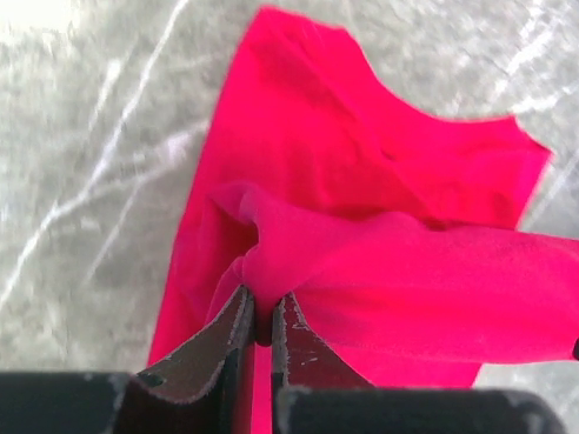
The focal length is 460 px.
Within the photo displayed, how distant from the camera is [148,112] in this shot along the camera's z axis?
22.0 centimetres

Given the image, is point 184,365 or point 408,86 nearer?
point 184,365

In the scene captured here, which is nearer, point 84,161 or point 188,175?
point 84,161

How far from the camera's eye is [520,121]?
32.5 cm

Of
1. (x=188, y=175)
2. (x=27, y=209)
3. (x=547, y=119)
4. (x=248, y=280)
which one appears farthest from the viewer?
(x=547, y=119)

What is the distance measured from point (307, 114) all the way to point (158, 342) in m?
0.147

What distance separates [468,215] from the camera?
31.3 centimetres

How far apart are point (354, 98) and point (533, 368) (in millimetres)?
323

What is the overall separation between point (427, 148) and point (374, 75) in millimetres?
59

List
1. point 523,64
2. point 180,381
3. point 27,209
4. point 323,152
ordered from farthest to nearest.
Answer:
point 523,64, point 323,152, point 27,209, point 180,381

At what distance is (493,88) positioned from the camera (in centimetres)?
30.6

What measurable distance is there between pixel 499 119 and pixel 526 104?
0.028m

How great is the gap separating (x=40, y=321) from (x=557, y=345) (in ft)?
0.893

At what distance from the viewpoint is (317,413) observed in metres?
0.031

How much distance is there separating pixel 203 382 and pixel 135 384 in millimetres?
39

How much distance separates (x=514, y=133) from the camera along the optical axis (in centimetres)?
31.7

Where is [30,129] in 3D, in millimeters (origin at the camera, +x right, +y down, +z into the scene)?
(-113, -38, 201)

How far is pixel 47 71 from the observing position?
0.198 m

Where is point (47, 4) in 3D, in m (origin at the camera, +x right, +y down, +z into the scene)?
(-0.100, -0.088, 0.192)

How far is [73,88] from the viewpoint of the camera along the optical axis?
20.4 cm

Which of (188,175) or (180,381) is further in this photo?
(188,175)

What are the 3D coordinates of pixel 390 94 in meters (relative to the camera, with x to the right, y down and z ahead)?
(0.058, -0.070, 0.268)

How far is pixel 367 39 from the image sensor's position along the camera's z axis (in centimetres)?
25.8
